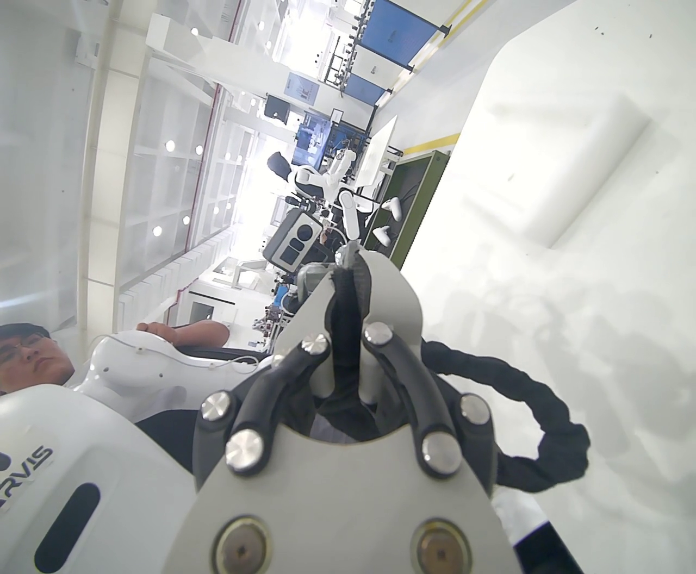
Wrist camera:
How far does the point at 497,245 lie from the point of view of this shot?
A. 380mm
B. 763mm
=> A.
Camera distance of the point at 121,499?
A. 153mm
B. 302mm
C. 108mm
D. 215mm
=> D.
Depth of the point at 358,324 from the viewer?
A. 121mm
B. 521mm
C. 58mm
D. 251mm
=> A.
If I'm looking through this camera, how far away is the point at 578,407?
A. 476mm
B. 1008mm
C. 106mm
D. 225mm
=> D.
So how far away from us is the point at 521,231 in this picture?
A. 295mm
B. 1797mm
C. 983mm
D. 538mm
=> A.
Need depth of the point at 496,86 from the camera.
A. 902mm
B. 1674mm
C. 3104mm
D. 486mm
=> D.
